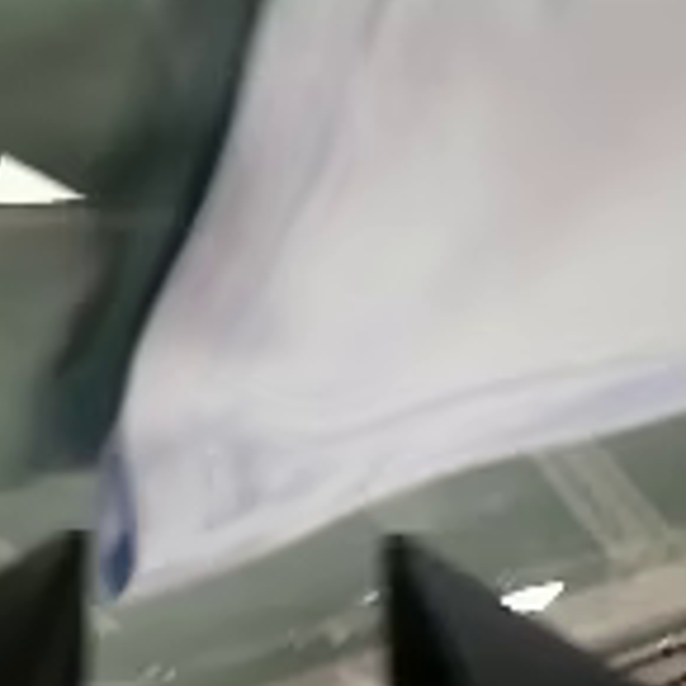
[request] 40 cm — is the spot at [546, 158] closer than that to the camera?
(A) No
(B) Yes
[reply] (B)
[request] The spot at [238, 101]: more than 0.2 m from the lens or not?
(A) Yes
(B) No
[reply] (B)
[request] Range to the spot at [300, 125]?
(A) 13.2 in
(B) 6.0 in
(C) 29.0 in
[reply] (B)
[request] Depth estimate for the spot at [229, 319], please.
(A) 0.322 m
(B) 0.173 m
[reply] (B)
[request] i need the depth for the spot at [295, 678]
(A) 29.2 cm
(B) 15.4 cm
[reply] (A)
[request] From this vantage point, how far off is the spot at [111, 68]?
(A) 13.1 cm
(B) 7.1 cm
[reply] (A)
